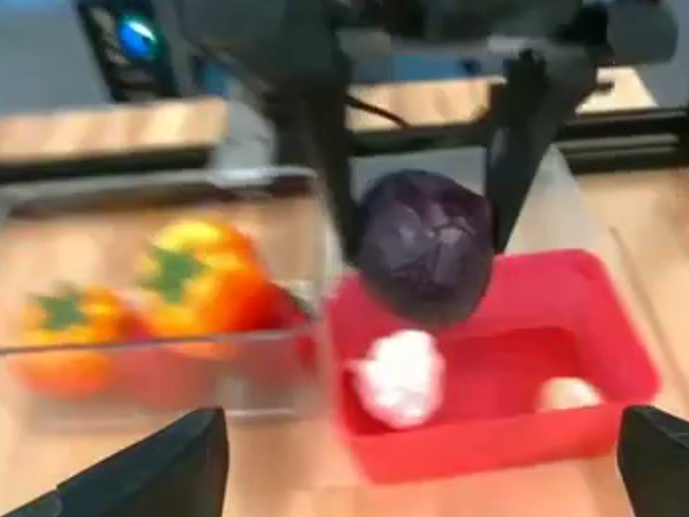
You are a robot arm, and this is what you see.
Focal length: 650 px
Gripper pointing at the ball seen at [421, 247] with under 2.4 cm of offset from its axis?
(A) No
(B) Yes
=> (B) Yes
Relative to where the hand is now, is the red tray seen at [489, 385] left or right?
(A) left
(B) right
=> (B) right
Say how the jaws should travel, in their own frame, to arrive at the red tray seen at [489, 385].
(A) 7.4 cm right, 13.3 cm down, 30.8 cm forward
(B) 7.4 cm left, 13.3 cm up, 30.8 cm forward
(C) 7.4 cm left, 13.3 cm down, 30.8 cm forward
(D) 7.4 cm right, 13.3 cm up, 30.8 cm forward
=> (A) 7.4 cm right, 13.3 cm down, 30.8 cm forward
